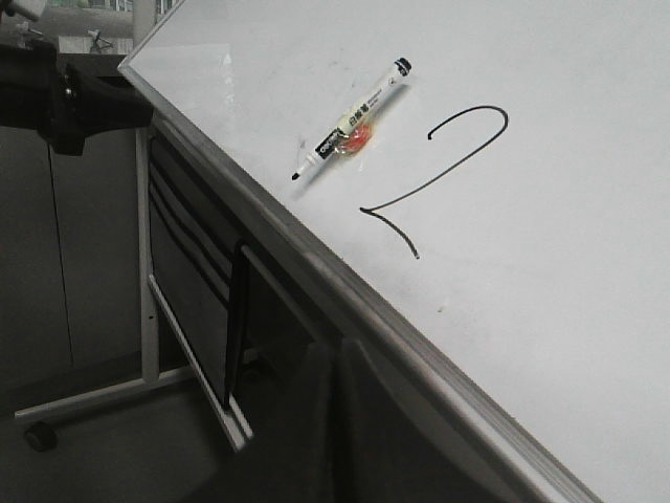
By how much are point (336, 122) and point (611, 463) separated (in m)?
0.35

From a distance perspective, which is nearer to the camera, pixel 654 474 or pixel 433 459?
pixel 433 459

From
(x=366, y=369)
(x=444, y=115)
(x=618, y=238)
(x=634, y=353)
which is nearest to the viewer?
(x=366, y=369)

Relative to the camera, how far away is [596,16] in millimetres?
374

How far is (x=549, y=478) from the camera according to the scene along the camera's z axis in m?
0.25

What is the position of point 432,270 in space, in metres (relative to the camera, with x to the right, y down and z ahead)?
(0.068, 0.021, 0.345)

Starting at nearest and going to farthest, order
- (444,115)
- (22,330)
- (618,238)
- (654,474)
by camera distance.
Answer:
(654,474) → (618,238) → (444,115) → (22,330)

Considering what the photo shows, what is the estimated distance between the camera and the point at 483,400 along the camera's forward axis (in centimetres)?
28.7

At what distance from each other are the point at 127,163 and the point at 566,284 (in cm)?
91.8

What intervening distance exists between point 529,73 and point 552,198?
0.374ft

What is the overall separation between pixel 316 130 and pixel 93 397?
3.432 ft

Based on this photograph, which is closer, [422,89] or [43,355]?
[422,89]

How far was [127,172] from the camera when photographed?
1027mm

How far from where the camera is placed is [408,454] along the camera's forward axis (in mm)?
71

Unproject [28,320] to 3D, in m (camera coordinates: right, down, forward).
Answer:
(-0.640, 0.170, 1.099)

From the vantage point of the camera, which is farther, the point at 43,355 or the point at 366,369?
the point at 43,355

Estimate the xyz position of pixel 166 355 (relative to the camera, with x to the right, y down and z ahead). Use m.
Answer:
(-0.414, 0.292, 1.301)

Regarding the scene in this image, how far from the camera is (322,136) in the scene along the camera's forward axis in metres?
0.48

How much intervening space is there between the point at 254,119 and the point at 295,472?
1.730ft

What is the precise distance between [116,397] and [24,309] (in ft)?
1.07

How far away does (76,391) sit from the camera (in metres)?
1.25

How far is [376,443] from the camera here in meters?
0.07

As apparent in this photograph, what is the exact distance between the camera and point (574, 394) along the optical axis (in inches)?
10.40
